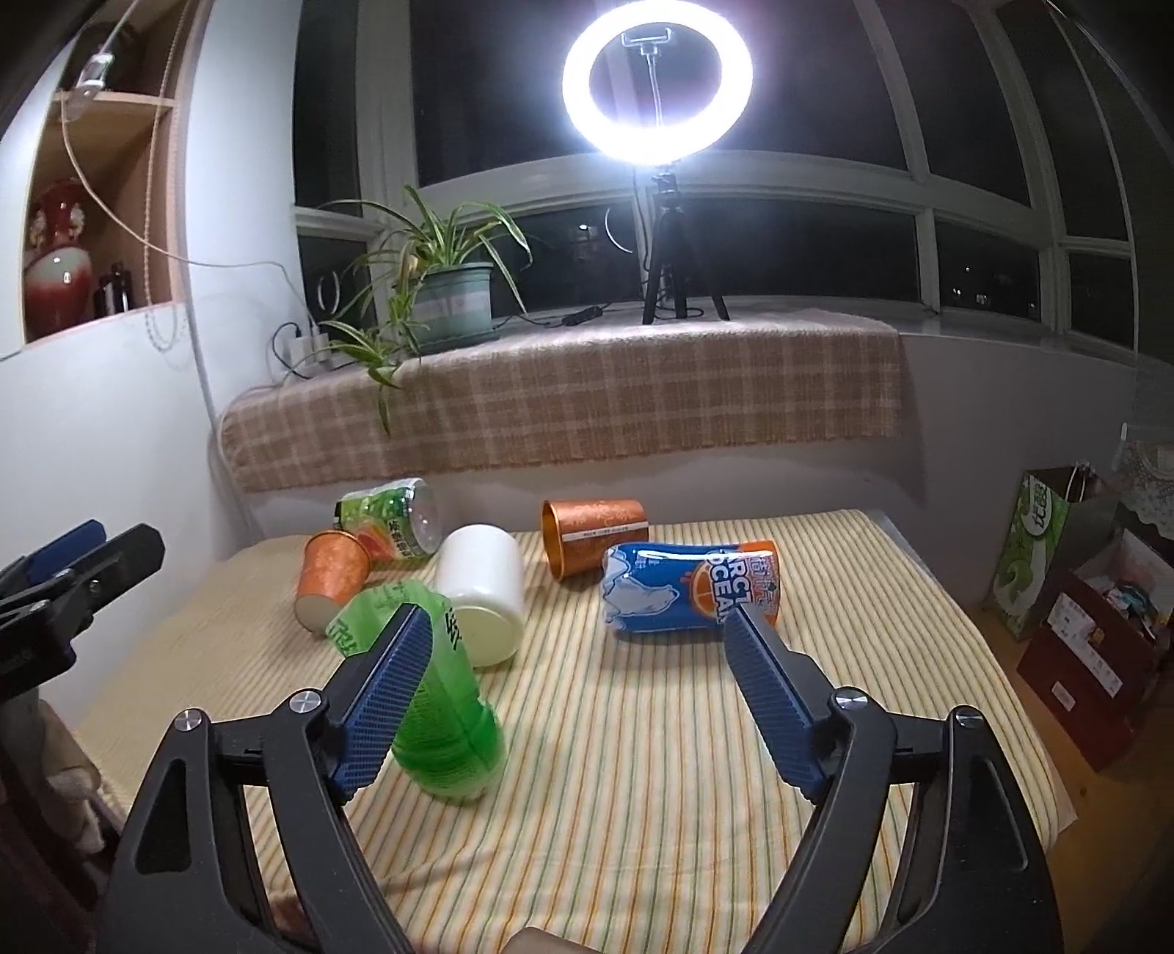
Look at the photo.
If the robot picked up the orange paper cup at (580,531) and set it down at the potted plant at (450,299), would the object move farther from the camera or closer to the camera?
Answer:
Farther.
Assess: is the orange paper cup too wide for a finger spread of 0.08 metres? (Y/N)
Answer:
N.
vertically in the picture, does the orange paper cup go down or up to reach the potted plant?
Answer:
Up.
